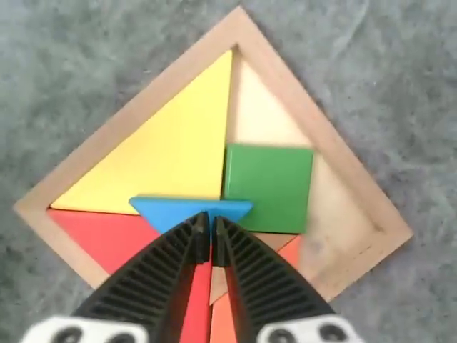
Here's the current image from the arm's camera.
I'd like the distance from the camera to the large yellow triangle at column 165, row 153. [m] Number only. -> 0.138
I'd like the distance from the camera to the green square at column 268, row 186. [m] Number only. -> 0.136
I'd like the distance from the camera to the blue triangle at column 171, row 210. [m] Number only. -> 0.136
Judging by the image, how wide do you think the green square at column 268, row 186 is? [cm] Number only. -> 3.6
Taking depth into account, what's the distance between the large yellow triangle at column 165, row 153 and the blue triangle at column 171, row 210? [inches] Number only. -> 0.9
